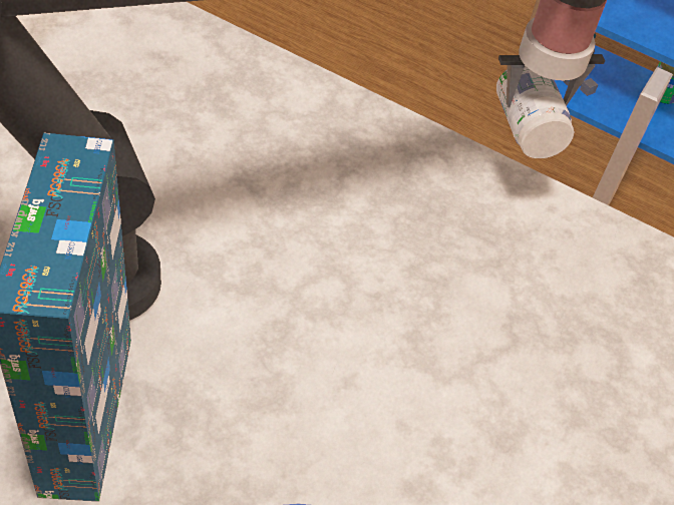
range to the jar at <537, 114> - 1.140 meters.
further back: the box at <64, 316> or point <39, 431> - Point <39, 431>.
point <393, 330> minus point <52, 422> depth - 0.288 meters.
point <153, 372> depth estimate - 1.034 meters.
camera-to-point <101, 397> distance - 0.888 meters.
